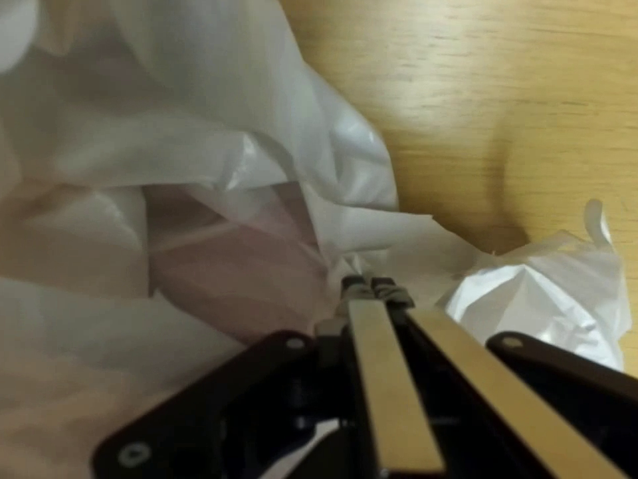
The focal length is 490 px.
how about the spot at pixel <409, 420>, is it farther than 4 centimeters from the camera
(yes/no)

yes

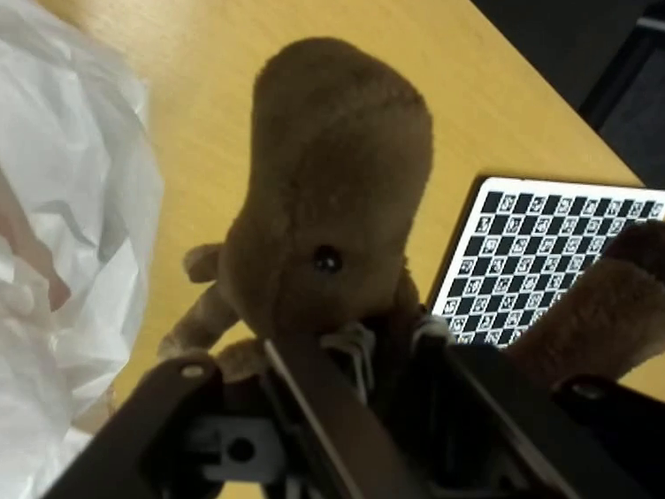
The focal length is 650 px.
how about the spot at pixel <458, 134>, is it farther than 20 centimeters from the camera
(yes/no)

yes

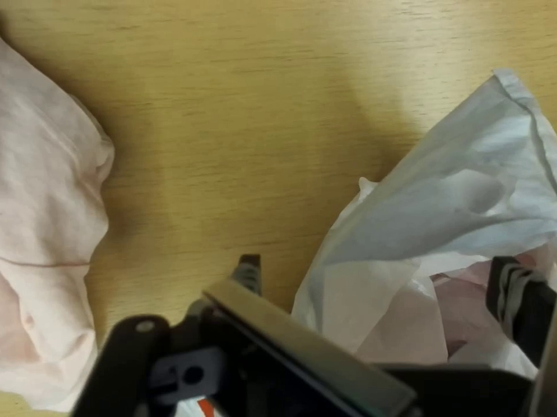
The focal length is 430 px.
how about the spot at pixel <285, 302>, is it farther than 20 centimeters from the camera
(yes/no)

yes

